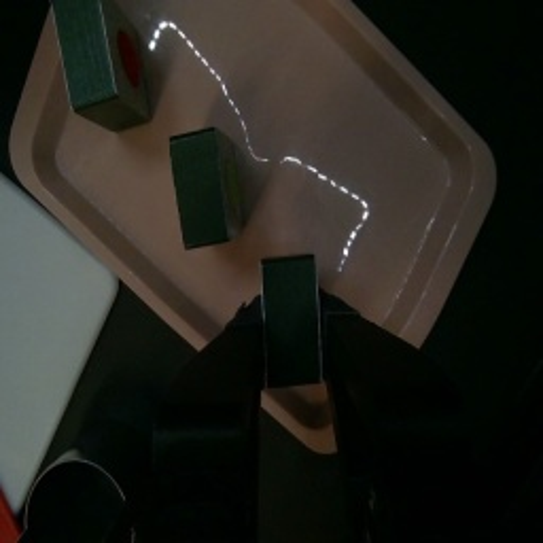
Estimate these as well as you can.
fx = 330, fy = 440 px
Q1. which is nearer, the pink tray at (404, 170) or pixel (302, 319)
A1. pixel (302, 319)

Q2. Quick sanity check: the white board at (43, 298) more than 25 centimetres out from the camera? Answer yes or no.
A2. no

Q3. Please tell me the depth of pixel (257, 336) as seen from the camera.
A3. approximately 10.6 centimetres

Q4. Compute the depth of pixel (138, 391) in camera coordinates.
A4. approximately 18.5 centimetres

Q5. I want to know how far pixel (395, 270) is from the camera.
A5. approximately 17.6 centimetres

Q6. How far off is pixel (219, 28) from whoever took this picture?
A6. approximately 16.5 centimetres

